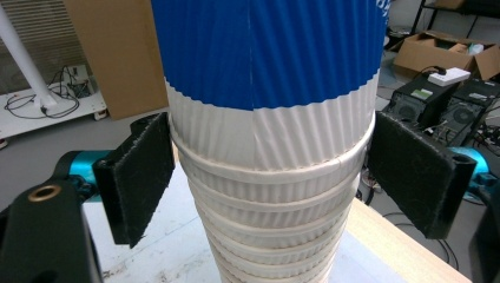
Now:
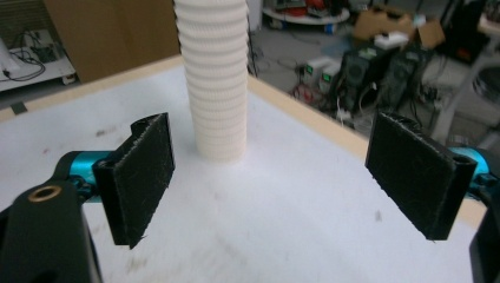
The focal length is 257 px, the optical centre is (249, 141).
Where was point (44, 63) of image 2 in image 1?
[78, 98]
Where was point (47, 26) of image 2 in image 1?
[85, 61]
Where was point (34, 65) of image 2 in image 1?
[70, 100]
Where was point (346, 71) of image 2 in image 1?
[395, 112]
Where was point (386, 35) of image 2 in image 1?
[442, 70]
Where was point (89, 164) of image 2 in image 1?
on the gripper
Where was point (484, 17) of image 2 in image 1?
out of view
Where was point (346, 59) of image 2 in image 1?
[395, 98]
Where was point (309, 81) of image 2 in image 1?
hidden
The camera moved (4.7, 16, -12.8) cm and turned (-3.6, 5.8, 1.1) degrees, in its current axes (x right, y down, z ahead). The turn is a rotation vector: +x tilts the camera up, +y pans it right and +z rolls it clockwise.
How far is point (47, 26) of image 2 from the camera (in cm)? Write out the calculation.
Same point in image 1: (85, 61)
Lens distortion: small
With the camera's turn undone = (85, 61) rotated by (3.6, -5.8, -1.1) degrees = (39, 40)
Disparity in y = 40 - 26 = 14 px
Pixels from centre = 40 - 141 = -101 px
Depth = (focal length · move down - pixels from centre · move ahead) / disparity = (257 · 16 - (-101) · (-12.8)) / 14 = (4112 - 1292.8) / 14 = 2819.2 / 14 = 201.4 cm
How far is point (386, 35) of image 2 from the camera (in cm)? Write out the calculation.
Same point in image 1: (442, 70)
Lens distortion: small
With the camera's turn undone = (442, 70) rotated by (3.6, -5.8, -1.1) degrees = (406, 54)
Disparity in x = 406 - 386 = 20 px
Pixels from centre = 406 - 249 = 157 px
Depth = (focal length · move right - pixels from centre · move ahead) / disparity = (257 · 4.7 - 157 · (-12.8)) / 20 = (1207.9 - (-2009.6)) / 20 = 3217.5 / 20 = 160.9 cm
